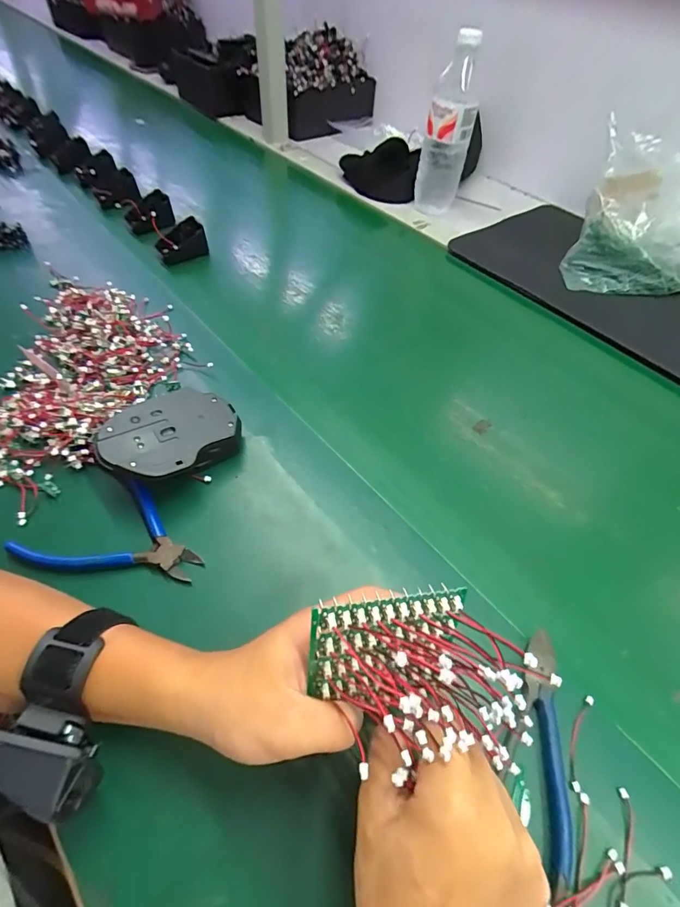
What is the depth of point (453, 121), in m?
0.658
